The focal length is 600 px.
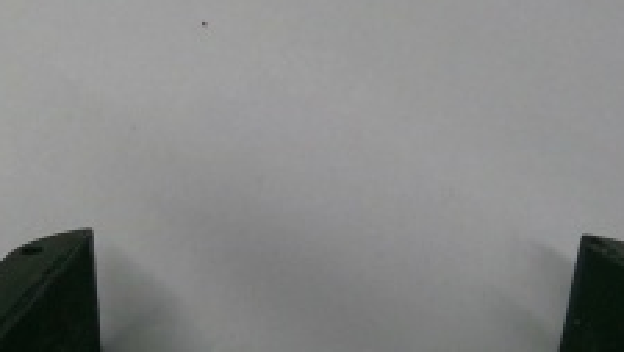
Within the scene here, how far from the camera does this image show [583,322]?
0.090 meters

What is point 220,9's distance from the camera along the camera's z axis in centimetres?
14.6

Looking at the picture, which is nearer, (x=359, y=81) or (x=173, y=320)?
(x=173, y=320)

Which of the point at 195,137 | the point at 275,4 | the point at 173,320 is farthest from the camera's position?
the point at 275,4

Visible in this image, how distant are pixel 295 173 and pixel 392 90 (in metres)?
0.031

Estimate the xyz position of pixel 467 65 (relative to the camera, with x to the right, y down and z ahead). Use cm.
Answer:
(3.5, -2.5, 14.1)

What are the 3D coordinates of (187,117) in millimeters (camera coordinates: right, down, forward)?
(-27, -12, 129)

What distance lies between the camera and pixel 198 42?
13.9 centimetres

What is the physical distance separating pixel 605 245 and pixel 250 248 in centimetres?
5.9

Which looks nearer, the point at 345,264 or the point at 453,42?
the point at 345,264

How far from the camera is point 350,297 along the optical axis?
11.0cm

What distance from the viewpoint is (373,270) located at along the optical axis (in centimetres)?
11.3

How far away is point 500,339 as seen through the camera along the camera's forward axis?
0.107 metres

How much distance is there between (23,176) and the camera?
4.66 inches

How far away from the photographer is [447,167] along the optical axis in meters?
0.126

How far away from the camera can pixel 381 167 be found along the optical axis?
125mm

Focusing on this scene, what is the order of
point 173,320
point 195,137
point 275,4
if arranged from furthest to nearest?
point 275,4
point 195,137
point 173,320

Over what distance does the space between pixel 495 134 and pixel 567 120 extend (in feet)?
0.054

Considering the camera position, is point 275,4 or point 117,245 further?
point 275,4

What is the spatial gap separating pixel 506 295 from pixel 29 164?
97 millimetres

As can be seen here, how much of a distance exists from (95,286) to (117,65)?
5.7 centimetres

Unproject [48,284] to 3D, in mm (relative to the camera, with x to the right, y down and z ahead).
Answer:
(-34, 14, 75)

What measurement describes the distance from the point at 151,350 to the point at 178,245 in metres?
0.021
